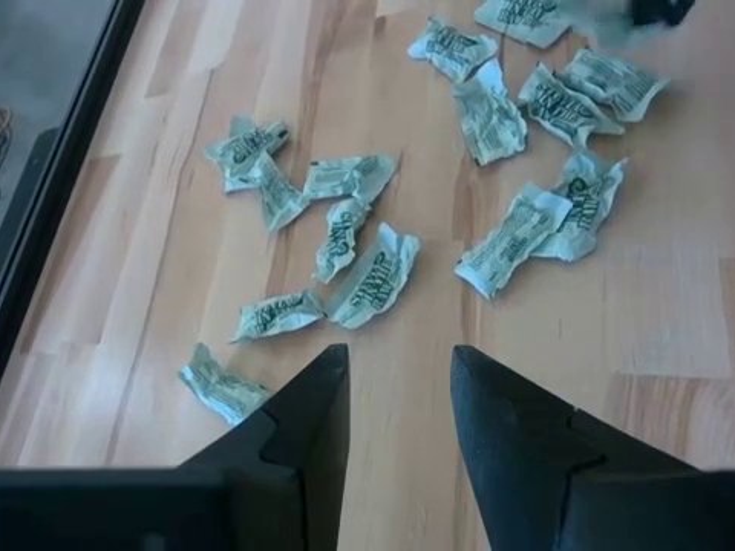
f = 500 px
The gripper tips — how far from the green-white paper packet located at (368, 293)?
5.6 inches away.
How far is the pale green packet located at (591, 178) from the end of the gripper fingers?
The pale green packet located at (591, 178) is 6.4 inches away.
